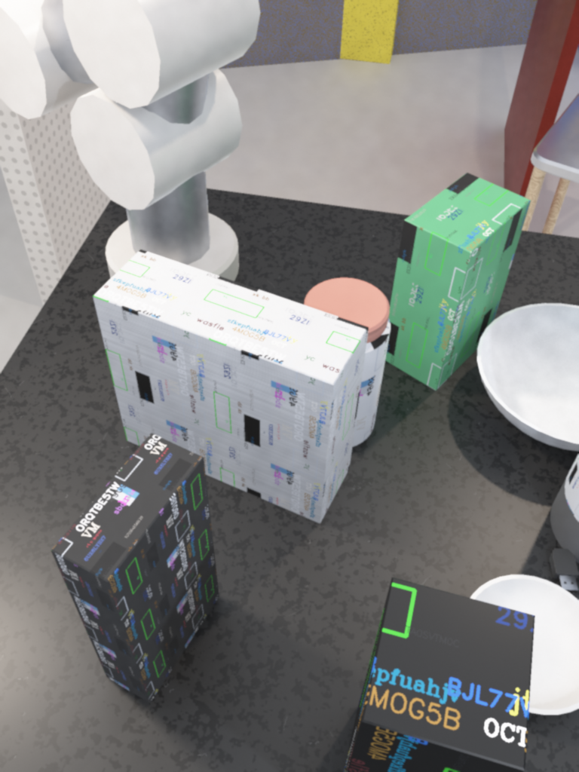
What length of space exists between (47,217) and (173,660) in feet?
4.598

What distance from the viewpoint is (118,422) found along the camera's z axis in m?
0.658

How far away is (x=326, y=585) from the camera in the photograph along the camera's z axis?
557mm

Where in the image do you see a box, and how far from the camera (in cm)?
[143, 565], 39.9 cm

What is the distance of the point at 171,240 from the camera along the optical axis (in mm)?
725

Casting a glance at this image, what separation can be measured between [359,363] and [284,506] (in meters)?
0.150

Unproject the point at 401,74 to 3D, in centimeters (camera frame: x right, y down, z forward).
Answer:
(43.1, -120.0, 283.4)

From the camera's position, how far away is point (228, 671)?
0.512m

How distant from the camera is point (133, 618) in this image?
0.414 metres

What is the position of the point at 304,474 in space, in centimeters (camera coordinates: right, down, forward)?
(1.2, 6.7, 55.3)

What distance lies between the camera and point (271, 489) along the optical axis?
0.590 metres

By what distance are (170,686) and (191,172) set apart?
434mm

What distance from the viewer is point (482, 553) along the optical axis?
1.895ft

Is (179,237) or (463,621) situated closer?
(463,621)

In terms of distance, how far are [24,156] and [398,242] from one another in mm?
1055

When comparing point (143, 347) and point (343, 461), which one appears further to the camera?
point (343, 461)

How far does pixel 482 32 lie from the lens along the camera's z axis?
295.6 centimetres

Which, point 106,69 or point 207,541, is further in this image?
point 106,69
